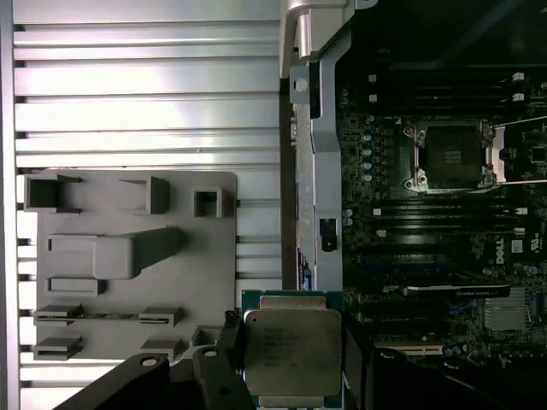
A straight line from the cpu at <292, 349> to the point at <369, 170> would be 248 mm long.
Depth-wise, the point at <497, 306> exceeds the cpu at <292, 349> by 202 mm.
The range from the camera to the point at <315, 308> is 146 mm.
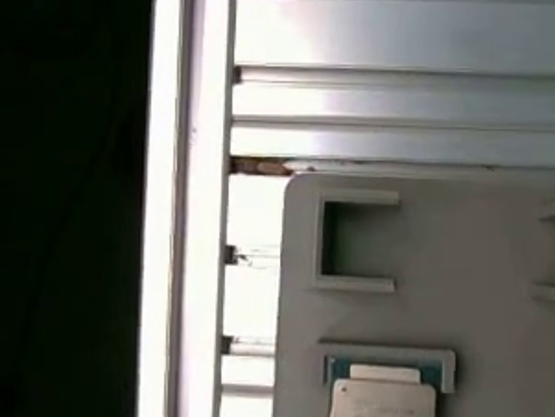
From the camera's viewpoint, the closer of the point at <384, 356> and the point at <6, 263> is the point at <384, 356>.
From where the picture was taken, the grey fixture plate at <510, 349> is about 301 mm away.
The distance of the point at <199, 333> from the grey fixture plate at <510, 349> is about 135 mm.
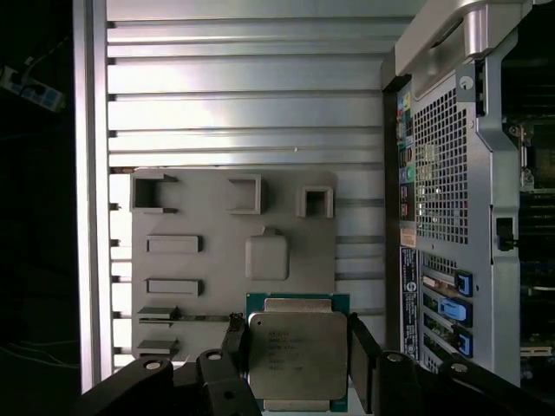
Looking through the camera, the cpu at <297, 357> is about 146 mm away.
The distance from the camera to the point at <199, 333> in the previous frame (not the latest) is 325 mm.
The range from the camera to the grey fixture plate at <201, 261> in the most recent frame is 367 mm.
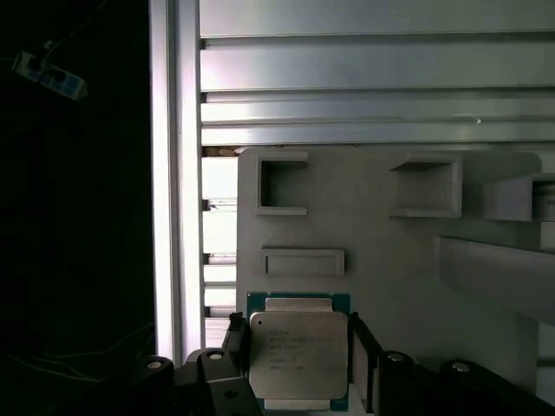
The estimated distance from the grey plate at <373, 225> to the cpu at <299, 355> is 126 mm.
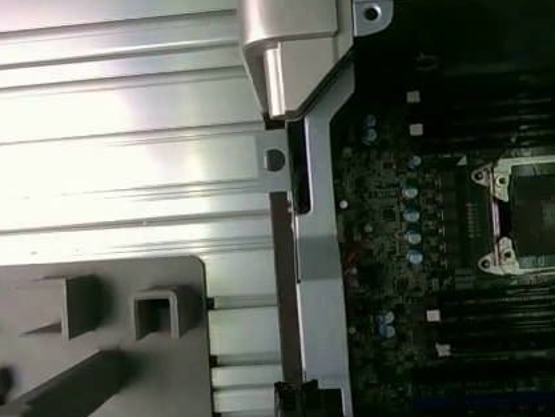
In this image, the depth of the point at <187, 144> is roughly 366 mm.
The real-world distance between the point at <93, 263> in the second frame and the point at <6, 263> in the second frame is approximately 141 mm.
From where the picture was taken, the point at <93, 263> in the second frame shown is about 1175 mm away.
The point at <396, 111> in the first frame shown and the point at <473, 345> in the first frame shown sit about 260 mm from each other.
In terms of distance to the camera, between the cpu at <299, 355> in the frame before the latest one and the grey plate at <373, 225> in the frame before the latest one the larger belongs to the grey plate.
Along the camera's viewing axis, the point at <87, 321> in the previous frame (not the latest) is 1095 mm out.
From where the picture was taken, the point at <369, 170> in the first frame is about 351 mm away.
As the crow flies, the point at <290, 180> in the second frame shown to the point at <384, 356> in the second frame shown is 86 mm.
